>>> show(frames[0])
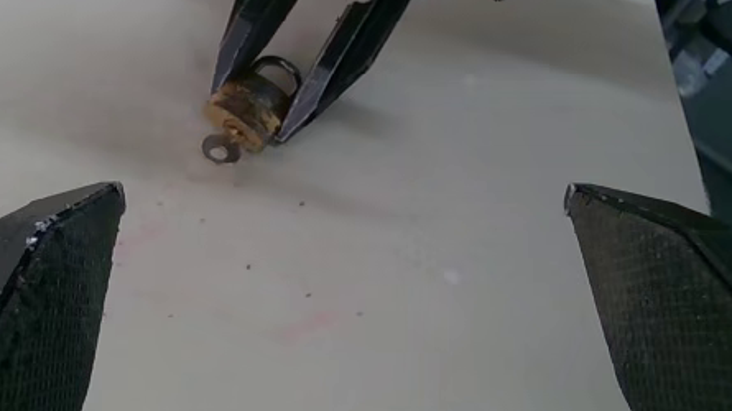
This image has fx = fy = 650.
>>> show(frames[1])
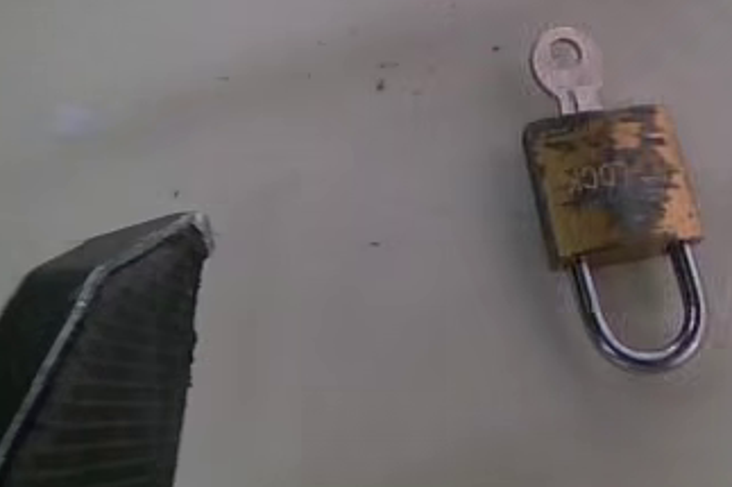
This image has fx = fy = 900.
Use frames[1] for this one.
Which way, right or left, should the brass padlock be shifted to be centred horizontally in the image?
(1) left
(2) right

1

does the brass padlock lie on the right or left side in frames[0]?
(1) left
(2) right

1

